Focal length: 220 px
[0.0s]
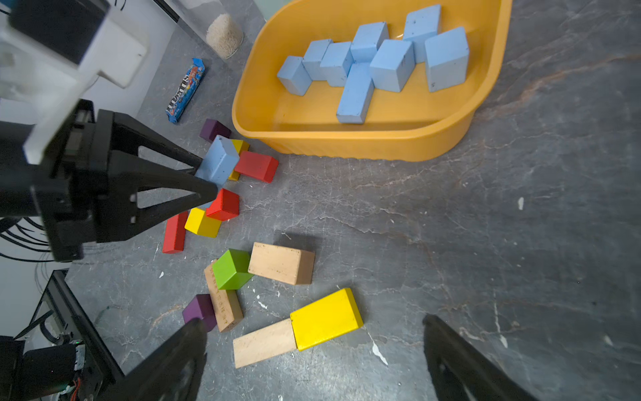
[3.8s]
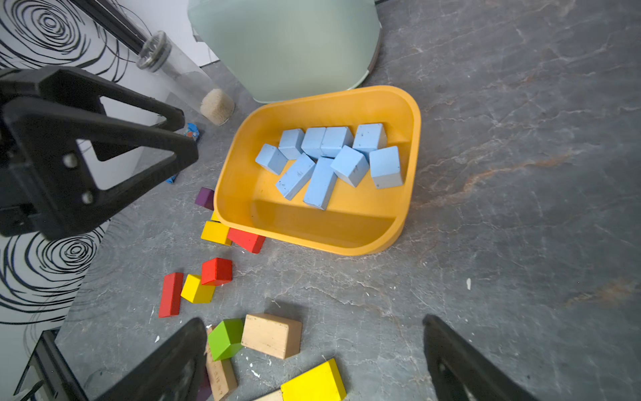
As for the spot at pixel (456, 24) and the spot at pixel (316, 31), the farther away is the spot at pixel (456, 24).
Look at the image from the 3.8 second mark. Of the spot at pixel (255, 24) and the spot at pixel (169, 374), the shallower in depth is the spot at pixel (169, 374).
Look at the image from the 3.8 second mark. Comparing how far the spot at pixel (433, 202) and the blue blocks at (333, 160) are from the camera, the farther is the blue blocks at (333, 160).
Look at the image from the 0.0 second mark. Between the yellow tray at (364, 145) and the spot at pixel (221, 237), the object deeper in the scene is the spot at pixel (221, 237).
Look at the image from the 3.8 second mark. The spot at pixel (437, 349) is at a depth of 84 mm.
